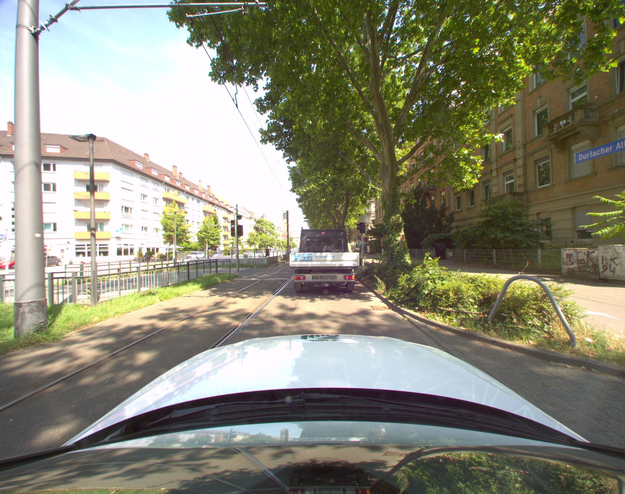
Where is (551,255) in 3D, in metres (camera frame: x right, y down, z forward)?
(10.55, 0.44, 10.51)

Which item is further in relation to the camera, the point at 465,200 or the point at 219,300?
the point at 465,200

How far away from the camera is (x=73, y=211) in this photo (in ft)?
112

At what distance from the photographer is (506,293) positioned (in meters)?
4.09

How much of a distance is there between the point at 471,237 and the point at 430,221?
26.6ft

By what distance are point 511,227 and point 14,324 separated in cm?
1778

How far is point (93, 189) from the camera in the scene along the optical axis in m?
6.39

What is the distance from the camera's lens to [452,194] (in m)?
26.7

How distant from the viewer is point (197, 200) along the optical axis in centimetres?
6043

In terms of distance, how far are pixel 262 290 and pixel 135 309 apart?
3.74 metres

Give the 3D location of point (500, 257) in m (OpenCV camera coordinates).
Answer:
(11.86, 0.73, 15.08)

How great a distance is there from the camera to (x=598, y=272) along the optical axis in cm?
732

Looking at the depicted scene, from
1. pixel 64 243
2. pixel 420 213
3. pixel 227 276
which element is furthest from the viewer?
pixel 64 243

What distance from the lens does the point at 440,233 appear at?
2414 cm

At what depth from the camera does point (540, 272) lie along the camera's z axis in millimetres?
9778

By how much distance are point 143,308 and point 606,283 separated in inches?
526

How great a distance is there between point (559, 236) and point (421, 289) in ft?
54.3

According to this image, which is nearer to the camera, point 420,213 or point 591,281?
point 591,281

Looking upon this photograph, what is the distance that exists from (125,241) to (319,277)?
43.1 meters

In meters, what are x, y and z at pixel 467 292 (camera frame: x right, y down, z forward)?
(2.96, 0.92, 4.58)

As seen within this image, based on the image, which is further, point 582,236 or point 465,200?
point 465,200

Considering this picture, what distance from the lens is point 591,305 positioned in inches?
204

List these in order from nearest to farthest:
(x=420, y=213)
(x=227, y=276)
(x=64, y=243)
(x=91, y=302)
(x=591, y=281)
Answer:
(x=91, y=302) < (x=591, y=281) < (x=227, y=276) < (x=420, y=213) < (x=64, y=243)
